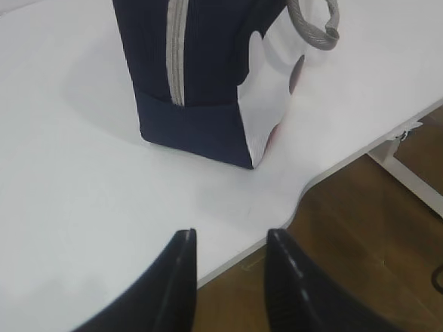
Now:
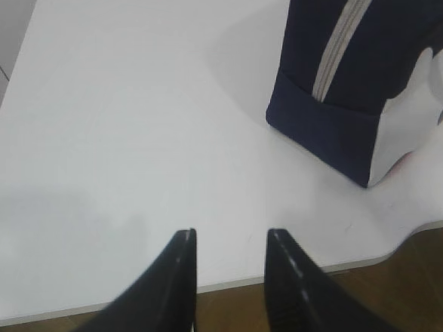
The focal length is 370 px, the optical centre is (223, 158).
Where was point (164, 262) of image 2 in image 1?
on the gripper
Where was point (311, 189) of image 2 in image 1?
[207, 188]
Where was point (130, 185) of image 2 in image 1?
[19, 256]
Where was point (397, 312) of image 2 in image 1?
[327, 264]
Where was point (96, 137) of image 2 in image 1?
out of view
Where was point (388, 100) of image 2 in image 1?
[238, 86]
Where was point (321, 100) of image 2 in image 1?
[182, 105]
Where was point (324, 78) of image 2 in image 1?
[177, 84]
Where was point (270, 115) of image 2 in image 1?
[145, 133]
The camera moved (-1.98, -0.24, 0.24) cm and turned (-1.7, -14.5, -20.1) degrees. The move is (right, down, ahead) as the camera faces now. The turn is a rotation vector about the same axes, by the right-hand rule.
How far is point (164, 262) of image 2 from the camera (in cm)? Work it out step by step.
Match in image 1: it moves with the camera, so can't triangulate
Estimated depth ≈ 9.4 cm
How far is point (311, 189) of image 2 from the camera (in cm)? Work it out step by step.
Match in image 1: (207, 188)
Lens distortion: small
With the camera's turn undone = (207, 188) rotated by (1.7, 14.5, 20.1) degrees = (292, 187)
Shift in x = 292 - 311 = -19 px
Pixels from centre = 292 - 223 = 69 px
Depth = (focal length × move right - pixels from centre × move ahead) / shift = (370 × (-1.98) - 69 × 0.24) / (-19) = (-732.6 - 16.56) / (-19) = -749.16 / (-19) = 39.4 cm
